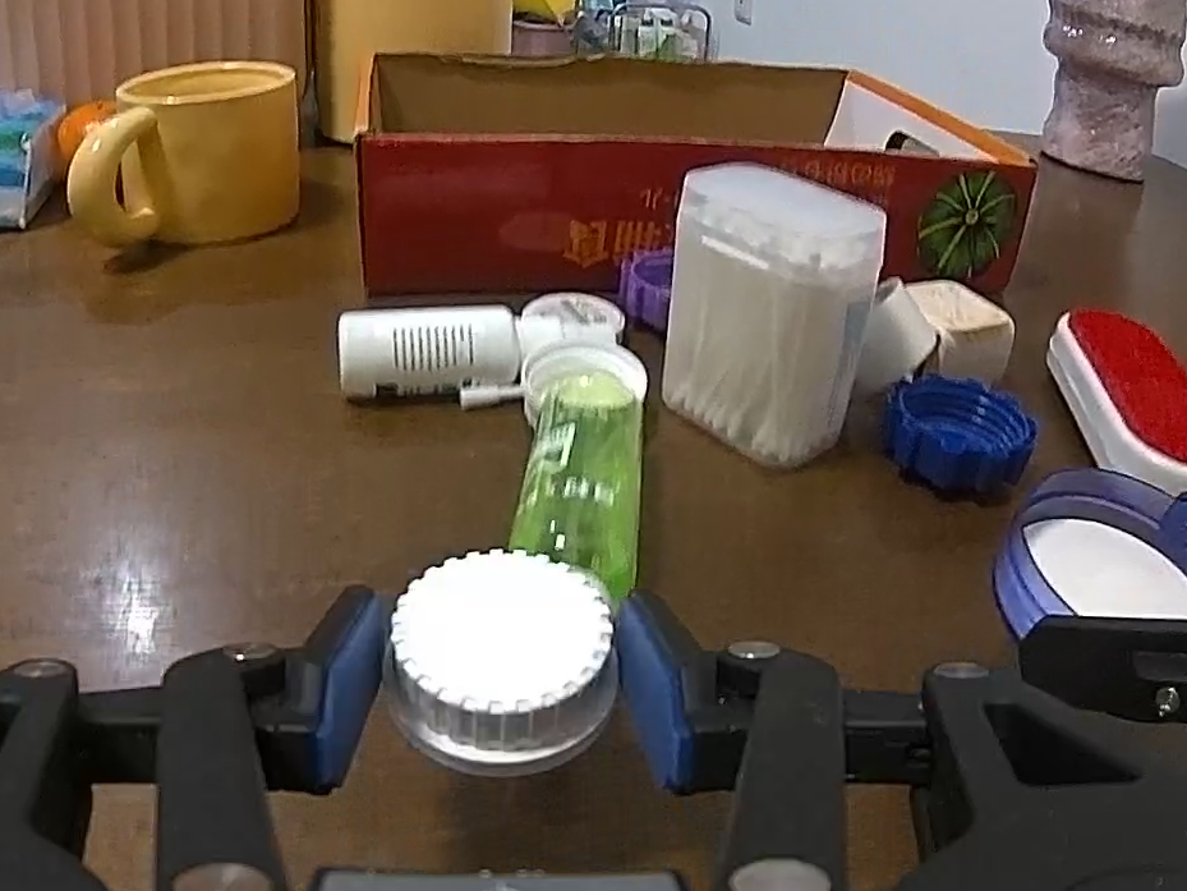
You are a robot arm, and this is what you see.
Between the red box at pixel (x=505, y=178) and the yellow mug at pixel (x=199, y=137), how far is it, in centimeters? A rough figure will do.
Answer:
16 cm
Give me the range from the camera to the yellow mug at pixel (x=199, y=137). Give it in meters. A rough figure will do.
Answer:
0.43 m
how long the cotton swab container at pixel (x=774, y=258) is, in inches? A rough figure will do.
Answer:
3 in
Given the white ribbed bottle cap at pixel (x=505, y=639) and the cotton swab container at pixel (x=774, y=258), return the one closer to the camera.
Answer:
The white ribbed bottle cap
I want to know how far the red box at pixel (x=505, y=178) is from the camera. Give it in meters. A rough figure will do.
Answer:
0.38 m
